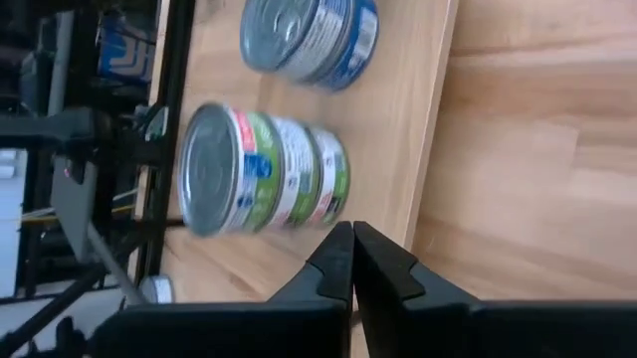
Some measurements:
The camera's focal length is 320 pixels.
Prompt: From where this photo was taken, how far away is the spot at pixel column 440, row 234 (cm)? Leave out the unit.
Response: 24.0

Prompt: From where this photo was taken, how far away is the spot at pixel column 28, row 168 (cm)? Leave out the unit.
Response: 232.6

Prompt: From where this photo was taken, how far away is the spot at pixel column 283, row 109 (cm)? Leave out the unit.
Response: 31.1

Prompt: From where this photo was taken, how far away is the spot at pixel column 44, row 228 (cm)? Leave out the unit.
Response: 247.8

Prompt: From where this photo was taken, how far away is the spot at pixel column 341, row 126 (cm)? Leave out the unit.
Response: 25.8

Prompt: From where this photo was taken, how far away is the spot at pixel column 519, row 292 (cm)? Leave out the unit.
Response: 20.3

